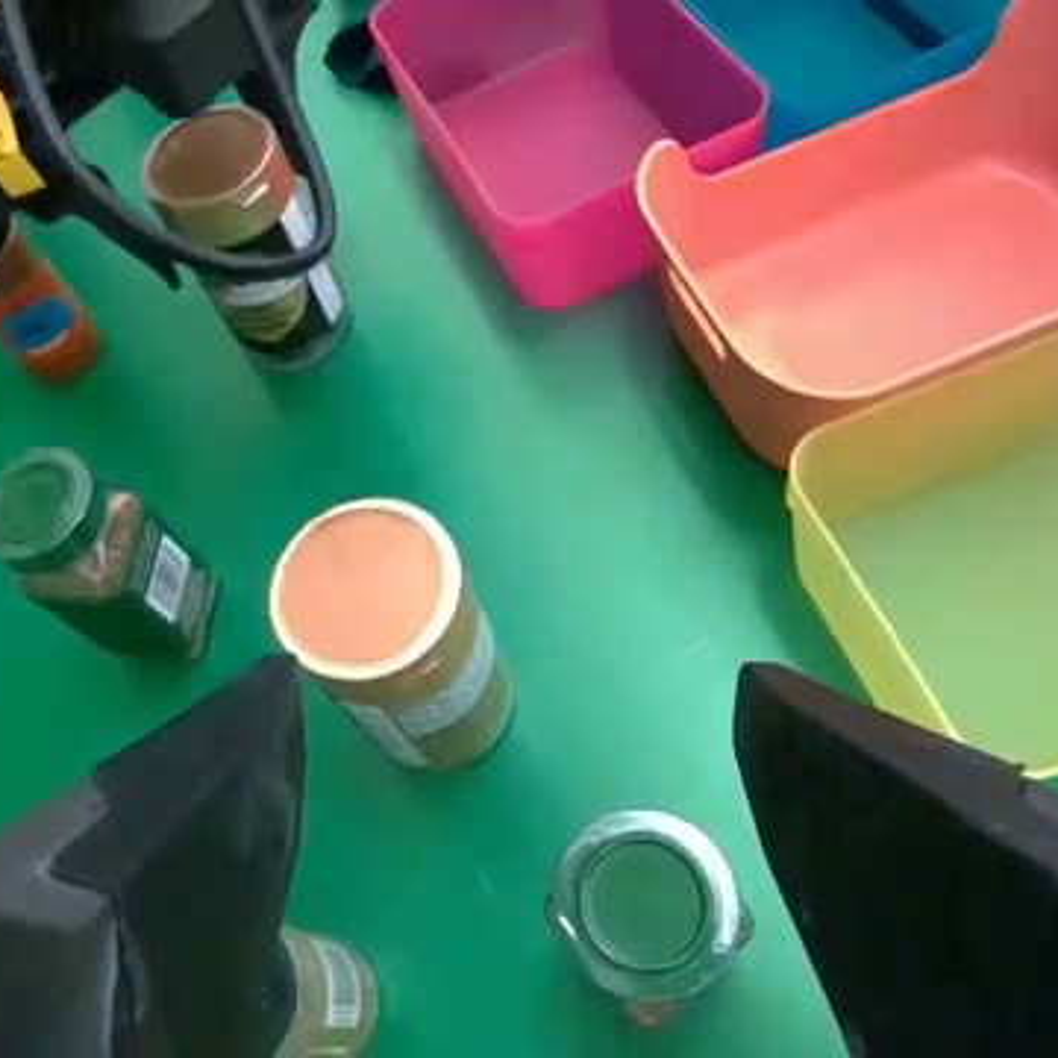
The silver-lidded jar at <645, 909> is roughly 4.2cm across.
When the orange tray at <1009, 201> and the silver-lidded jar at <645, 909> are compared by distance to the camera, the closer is the silver-lidded jar.
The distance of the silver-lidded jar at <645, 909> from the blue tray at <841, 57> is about 45.0cm.
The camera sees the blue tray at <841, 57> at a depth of 48.7cm.
